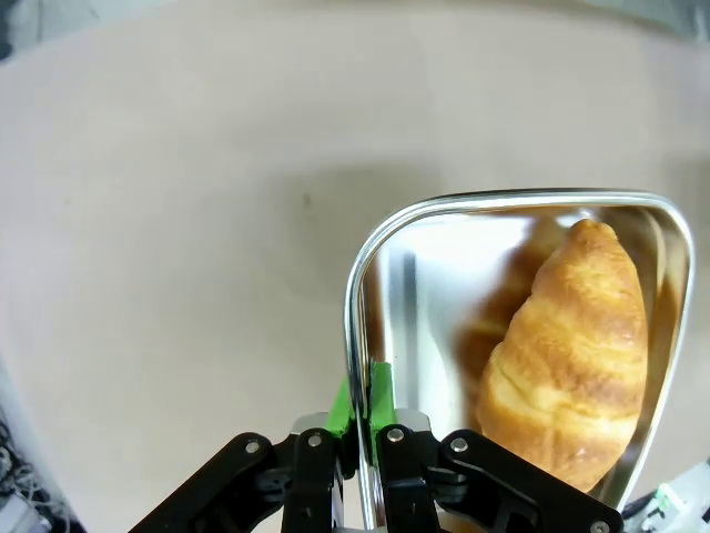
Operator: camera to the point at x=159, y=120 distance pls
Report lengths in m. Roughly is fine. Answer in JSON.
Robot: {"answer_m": 0.25}
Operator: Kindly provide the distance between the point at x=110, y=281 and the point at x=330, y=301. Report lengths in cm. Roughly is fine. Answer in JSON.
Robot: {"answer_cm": 17}
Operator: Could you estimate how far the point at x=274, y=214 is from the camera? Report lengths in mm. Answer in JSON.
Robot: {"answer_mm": 273}
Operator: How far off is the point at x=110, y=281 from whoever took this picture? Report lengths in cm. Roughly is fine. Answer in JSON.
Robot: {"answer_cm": 27}
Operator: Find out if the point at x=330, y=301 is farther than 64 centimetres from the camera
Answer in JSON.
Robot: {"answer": false}
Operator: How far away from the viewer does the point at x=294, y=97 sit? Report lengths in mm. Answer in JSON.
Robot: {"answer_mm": 259}
